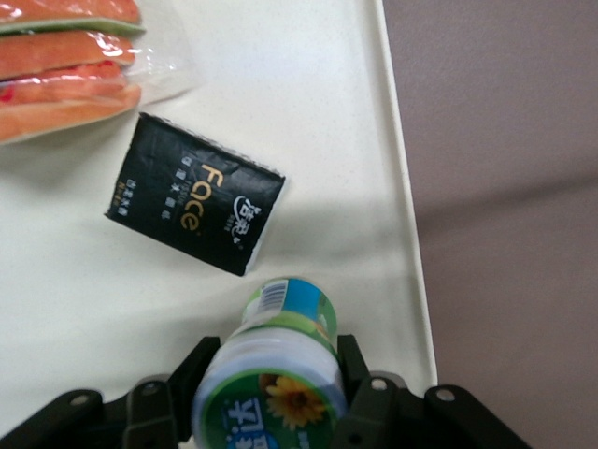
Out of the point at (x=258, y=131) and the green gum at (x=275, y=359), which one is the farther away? point at (x=258, y=131)
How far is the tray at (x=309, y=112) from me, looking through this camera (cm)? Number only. 18.4
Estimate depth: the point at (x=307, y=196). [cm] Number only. 19.2
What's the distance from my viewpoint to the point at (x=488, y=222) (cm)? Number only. 19.2
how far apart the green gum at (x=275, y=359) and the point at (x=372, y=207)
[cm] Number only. 10.6
